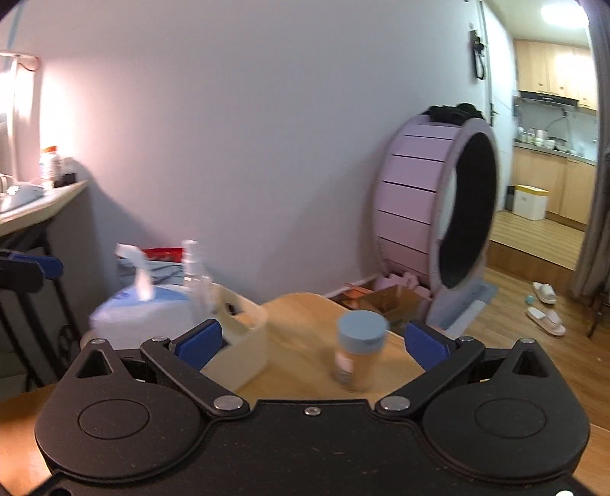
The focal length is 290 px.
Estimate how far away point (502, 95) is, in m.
1.716
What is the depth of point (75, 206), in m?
0.519
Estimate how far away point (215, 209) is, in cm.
75.6
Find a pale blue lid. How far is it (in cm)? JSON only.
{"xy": [363, 329], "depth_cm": 22.9}
